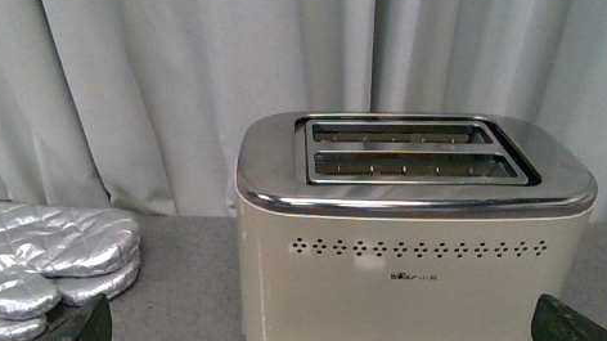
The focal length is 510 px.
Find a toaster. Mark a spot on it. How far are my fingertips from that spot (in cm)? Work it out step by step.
Where the fingertips would meet: at (309, 307), depth ≈ 10.0 cm
Toaster: at (404, 241), depth ≈ 33.3 cm
Ahead = object depth − fingertip depth = 33.3 − 10.0 = 23.3 cm
Right of the fingertips ≈ 8.0 cm
Down from the fingertips ≈ 0.9 cm
Distance = √(ahead² + right² + down²) = √(23.3² + 8.0² + 0.9²) = 24.7 cm
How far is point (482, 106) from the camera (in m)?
0.566
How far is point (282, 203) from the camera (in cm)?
33.1
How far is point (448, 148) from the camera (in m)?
0.392
